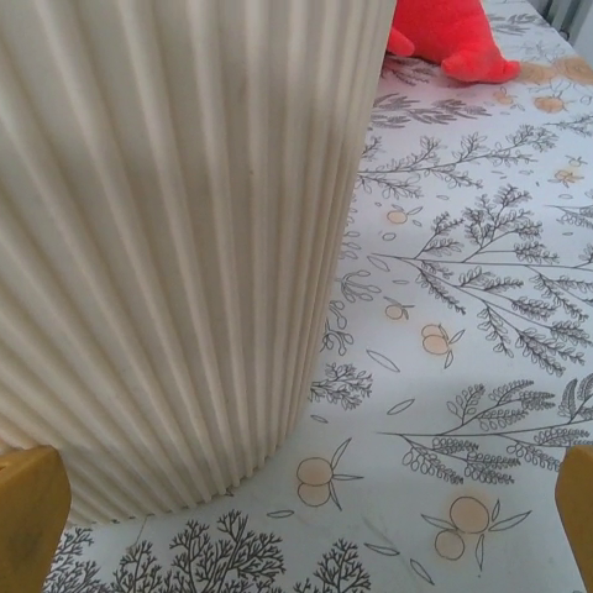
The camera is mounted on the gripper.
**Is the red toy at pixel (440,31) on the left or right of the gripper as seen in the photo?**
Right for the red toy at pixel (440,31).

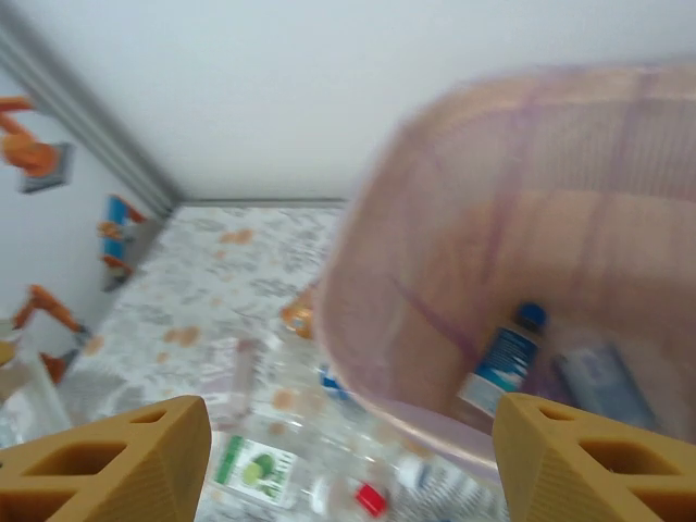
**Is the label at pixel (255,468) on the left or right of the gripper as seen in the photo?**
Left for the label at pixel (255,468).

